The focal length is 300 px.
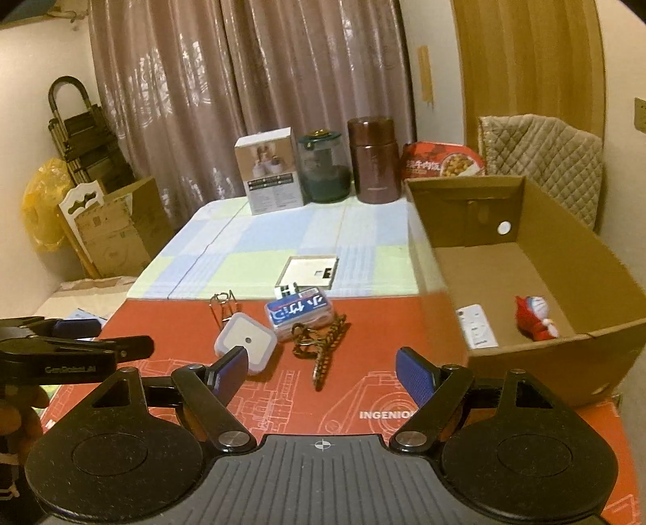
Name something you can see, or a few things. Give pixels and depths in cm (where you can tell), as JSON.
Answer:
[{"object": "cardboard box", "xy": [525, 355], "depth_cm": 16.5}, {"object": "brown patterned chain", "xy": [323, 347]}, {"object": "red mat", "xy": [363, 339], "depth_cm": 36.9}, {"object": "red figurine", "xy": [535, 317], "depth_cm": 28.6}, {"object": "white remote control", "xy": [477, 325], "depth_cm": 32.8}]

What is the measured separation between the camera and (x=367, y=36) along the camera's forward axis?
1104 mm

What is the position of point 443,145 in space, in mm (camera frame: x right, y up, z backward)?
(270, 299, -588)

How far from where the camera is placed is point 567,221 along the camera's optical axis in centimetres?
29.3

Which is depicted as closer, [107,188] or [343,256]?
[343,256]

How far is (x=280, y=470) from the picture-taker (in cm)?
4.9

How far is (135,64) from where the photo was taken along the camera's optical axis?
47.00 inches

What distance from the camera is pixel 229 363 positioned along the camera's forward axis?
0.11 metres

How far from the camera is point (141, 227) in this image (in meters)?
1.12

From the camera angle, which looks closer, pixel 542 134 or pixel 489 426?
pixel 489 426

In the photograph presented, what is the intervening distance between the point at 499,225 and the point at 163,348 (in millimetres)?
580

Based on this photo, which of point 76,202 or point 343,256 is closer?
point 343,256

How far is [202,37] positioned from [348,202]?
4.504 ft

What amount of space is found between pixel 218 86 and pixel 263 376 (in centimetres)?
158.9

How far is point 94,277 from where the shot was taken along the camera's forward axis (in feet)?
3.94

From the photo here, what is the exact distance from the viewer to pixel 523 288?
375 mm

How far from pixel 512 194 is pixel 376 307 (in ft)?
0.95

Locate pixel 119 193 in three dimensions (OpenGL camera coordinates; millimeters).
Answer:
(-949, 409, -1151)
